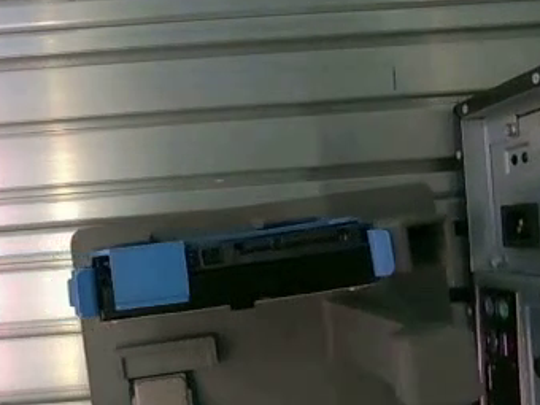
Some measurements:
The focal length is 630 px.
### Who's closer to the camera, the disk at 219,269 or the spot at pixel 334,196? Reply in plain English.
the disk at 219,269

### Please tell me the depth of the spot at pixel 185,153 as seen from the camera. Reply in plain English.
I'd estimate 37.8 centimetres.

### camera to the spot at pixel 283,126 distance pls
Reply in plain English.
Maybe 38.9 centimetres.

### I'd like the distance from the camera to the spot at pixel 250,151. Reply in plain English.
Its depth is about 38.4 centimetres.

